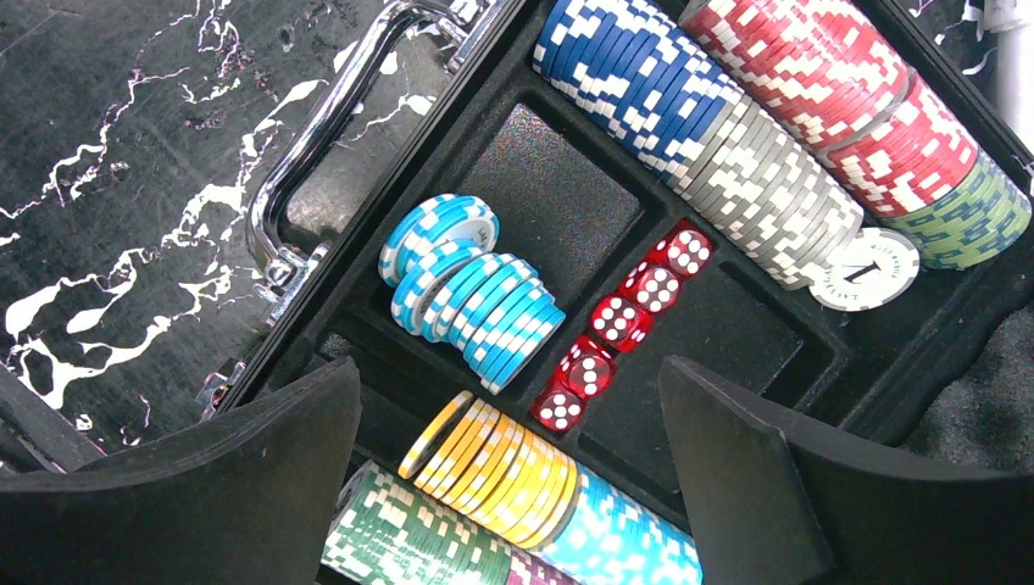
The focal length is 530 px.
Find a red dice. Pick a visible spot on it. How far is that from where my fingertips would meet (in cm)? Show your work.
Where the fingertips would meet: pixel (511, 365), depth ≈ 14.9 cm
Red dice: pixel (622, 323), depth ≈ 19.8 cm
Ahead = object depth − fingertip depth = 19.8 − 14.9 = 4.9 cm
Right of the fingertips ≈ 4.1 cm
Down from the fingertips ≈ -0.9 cm
Total distance = √(ahead² + right² + down²) = √(4.9² + 4.1² + (-0.9)²) = 6.5 cm
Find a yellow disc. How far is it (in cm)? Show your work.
Pixel: (454, 411)
Edges: (401, 475), (468, 391)
Size in the image = √((468 − 401)² + (475 − 391)²) = 107 px
True size ≈ 3.7 cm
Depth = focal length × true size ÷ size in the image = 530 × 3.7 ÷ 107 = 18.3 cm
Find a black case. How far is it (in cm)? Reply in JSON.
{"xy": [856, 368], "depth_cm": 21.4}
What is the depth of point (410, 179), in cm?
17.6
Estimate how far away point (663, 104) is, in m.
0.166
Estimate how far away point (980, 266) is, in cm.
19.7
